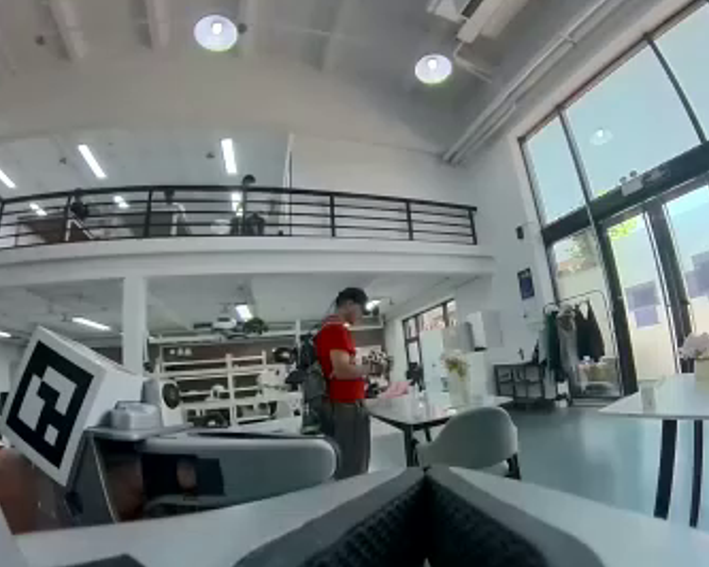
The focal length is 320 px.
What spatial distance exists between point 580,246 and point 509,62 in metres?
3.159

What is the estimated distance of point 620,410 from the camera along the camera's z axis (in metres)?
0.783

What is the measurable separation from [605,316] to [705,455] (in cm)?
240.9

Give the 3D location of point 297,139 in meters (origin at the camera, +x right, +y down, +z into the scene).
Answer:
(-1.040, -2.462, 5.457)

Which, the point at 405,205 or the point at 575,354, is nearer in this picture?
the point at 575,354

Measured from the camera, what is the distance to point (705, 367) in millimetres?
791

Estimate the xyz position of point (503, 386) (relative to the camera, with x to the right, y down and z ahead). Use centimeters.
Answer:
(233.6, 165.2, 457.1)

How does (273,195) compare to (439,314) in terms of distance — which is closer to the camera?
(273,195)

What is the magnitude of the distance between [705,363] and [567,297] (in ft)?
11.991

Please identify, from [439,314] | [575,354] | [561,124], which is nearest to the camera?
[575,354]

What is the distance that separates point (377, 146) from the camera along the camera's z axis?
576.4 centimetres

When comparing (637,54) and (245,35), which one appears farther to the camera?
(245,35)

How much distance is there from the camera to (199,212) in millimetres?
4775

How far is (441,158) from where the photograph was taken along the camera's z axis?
19.773 ft

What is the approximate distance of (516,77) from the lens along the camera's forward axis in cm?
391.0

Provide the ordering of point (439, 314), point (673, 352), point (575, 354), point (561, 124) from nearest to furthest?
point (673, 352)
point (575, 354)
point (561, 124)
point (439, 314)

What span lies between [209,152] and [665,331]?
8089 millimetres

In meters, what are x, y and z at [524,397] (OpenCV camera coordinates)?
(2.536, 1.732, 4.213)

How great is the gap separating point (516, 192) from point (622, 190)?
1.767m

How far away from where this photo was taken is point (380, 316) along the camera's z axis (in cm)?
737.6

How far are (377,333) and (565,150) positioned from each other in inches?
207.75

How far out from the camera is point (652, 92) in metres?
2.575

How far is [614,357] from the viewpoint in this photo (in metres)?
3.175
